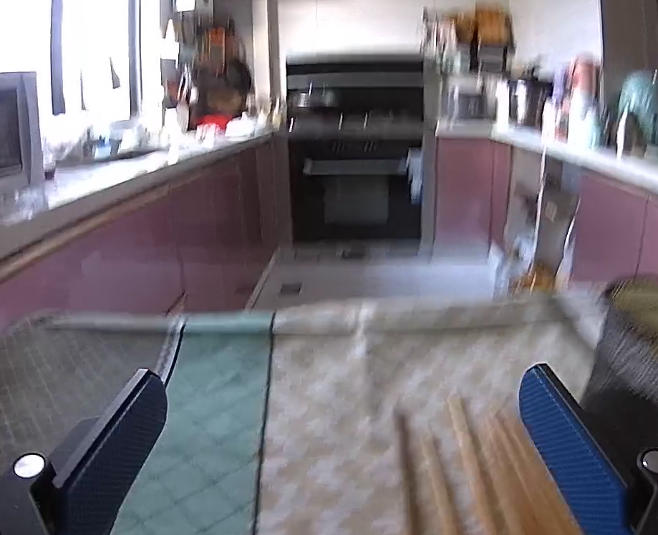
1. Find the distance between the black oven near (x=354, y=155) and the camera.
Depth: 2.42 metres.
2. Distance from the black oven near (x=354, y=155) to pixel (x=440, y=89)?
It's about 0.82 metres.
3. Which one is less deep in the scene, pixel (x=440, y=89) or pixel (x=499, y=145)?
Pixel (x=499, y=145) is closest.
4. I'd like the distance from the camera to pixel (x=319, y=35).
2.65 metres or so.
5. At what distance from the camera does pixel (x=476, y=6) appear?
2.49 metres or so.
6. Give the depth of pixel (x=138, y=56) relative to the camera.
I'd say 2.07 metres.
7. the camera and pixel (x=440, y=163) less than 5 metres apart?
yes
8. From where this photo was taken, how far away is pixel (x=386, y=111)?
2.66 metres or so.
